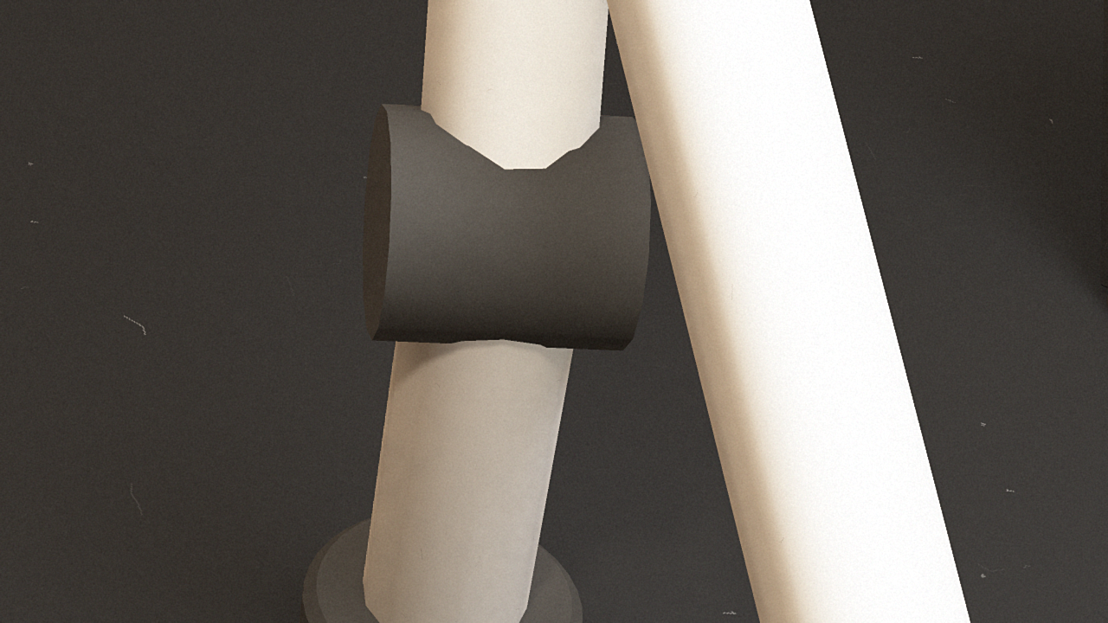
the spot at (604, 393) depth from viewpoint: 1221 mm.
distance camera to the spot at (405, 409): 1006 mm.
the spot at (513, 42) observed depth: 945 mm.
